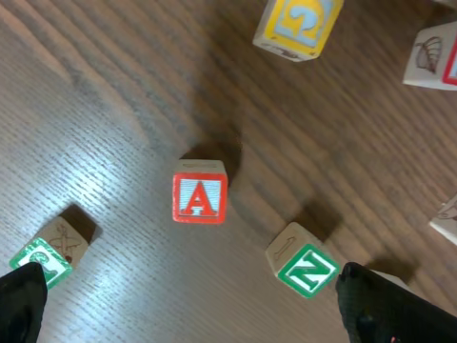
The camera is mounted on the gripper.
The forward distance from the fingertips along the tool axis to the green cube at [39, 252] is 7.5 centimetres.
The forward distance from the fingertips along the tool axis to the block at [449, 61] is 9.1 centimetres.
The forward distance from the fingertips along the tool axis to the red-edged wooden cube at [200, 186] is 8.0 centimetres.
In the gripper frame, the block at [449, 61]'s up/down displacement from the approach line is 5.4 centimetres up.
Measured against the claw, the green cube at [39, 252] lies left.
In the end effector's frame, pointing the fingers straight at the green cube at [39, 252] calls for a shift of 9.0 centimetres left and 5.4 centimetres down.
